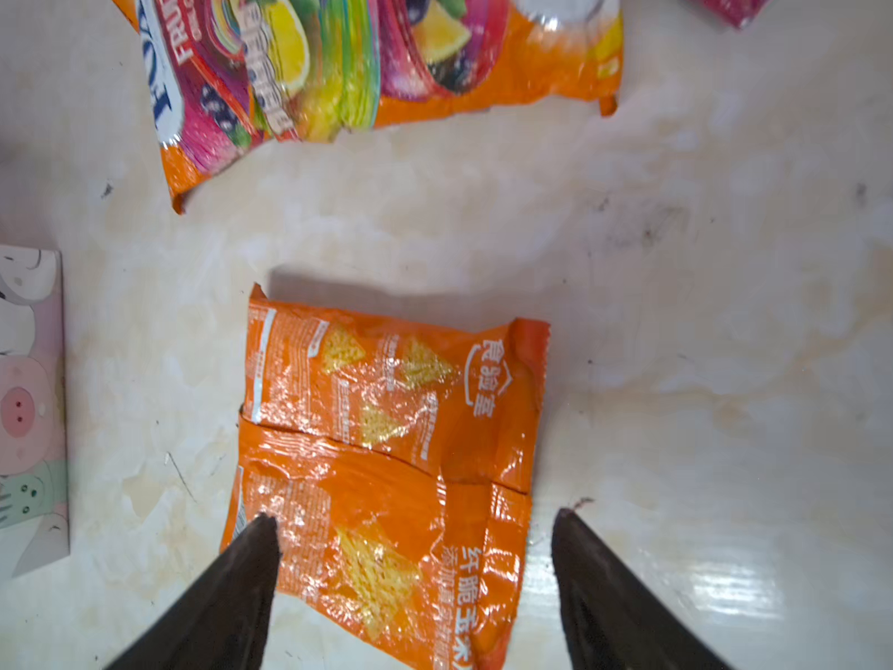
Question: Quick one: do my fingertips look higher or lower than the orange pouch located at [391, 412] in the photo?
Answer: lower

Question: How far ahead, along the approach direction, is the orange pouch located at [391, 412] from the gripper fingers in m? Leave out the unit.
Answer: 0.047

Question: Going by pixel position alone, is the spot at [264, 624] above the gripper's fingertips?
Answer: no

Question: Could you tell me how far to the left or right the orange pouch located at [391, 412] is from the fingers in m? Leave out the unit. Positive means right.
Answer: -0.009

